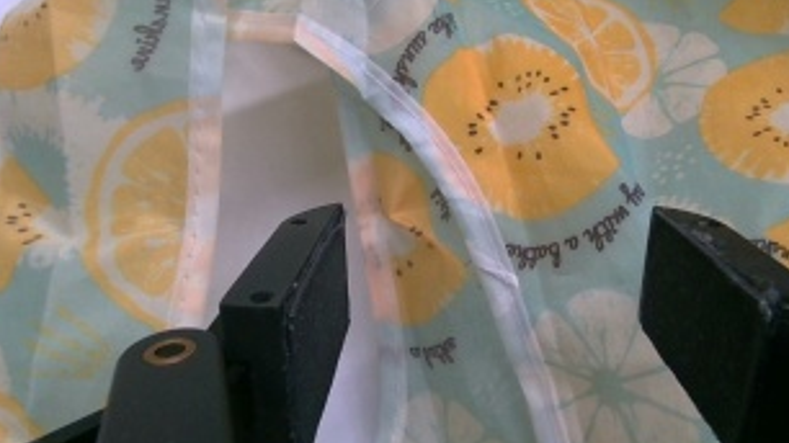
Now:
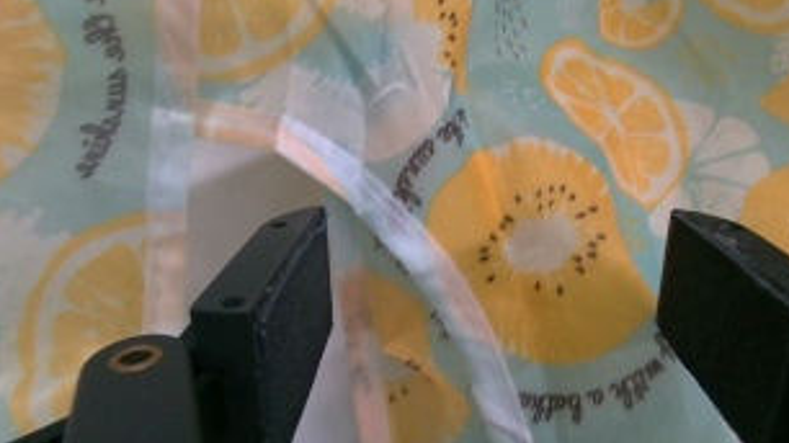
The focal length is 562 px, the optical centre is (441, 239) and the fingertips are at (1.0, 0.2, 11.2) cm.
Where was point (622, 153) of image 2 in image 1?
[596, 62]
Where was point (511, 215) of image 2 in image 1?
[496, 99]
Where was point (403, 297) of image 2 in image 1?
[405, 170]
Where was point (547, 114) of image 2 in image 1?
[526, 21]
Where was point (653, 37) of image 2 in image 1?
out of view
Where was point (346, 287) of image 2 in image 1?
[358, 176]
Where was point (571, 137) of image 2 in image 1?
[547, 39]
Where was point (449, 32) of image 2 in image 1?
out of view
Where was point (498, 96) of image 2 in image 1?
[483, 4]
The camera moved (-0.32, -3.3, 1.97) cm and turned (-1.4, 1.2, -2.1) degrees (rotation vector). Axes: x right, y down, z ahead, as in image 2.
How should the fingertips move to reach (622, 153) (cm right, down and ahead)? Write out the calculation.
In image 1: (596, 62)
Lens distortion: small
Without the rotation = (596, 62) rotated by (1.4, -1.2, 2.1) degrees = (591, 53)
Shift in y = 53 - 153 = -100 px
Pixels from centre = 53 - 239 = -186 px
Depth = (focal length × move down - pixels from centre × move ahead) / shift = (562 × (-3.3) - (-186) × 1.97) / (-100) = (-1854.6 - (-366.42)) / (-100) = -1488.18 / (-100) = 14.9 cm
Right of the camera = (x - centre x) × depth / focal length = (622 - 441) × 14.9 / 562 = 4.8 cm
Down from the camera = (y - centre y) × depth / focal length = (153 - 239) × 14.9 / 562 = -2.3 cm
From the fingertips = (right, down, depth) - fingertips = (4.8, -2.3, 14.9) - (1.0, 0.2, 11.2) = (3.8, -2.5, 3.7) cm
Between the fingers? no
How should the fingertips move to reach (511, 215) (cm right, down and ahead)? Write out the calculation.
In image 1: (496, 99)
Lens distortion: small
Without the rotation = (496, 99) rotated by (1.4, -1.2, 2.1) degrees = (490, 87)
Shift in y = 87 - 215 = -128 px
Pixels from centre = 87 - 239 = -152 px
Depth = (focal length × move down - pixels from centre × move ahead) / shift = (562 × (-3.3) - (-152) × 1.97) / (-128) = (-1854.6 - (-299.44)) / (-128) = -1555.16 / (-128) = 12.1 cm
Right of the camera = (x - centre x) × depth / focal length = (511 - 441) × 12.1 / 562 = 1.5 cm
Down from the camera = (y - centre y) × depth / focal length = (215 - 239) × 12.1 / 562 = -0.5 cm
From the fingertips = (right, down, depth) - fingertips = (1.5, -0.5, 12.1) - (1.0, 0.2, 11.2) = (0.5, -0.7, 0.9) cm
Between the fingers? maybe
